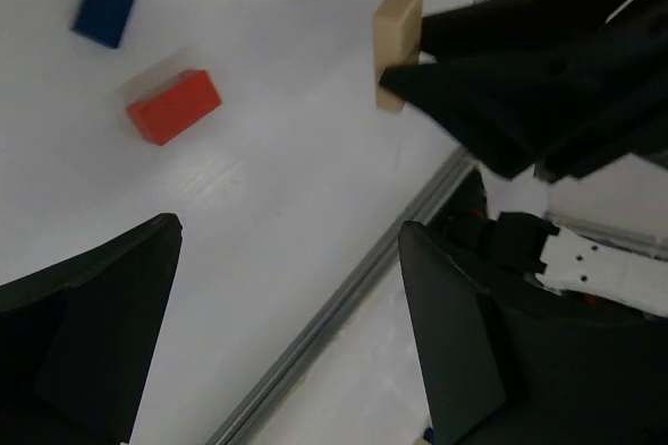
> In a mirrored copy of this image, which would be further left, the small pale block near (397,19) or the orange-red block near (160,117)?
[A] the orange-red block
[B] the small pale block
B
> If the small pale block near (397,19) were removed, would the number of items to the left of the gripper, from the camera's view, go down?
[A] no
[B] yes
A
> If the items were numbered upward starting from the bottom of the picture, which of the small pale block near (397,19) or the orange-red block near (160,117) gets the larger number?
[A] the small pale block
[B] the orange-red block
A
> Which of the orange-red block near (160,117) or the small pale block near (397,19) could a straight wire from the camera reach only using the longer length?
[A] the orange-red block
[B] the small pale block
A
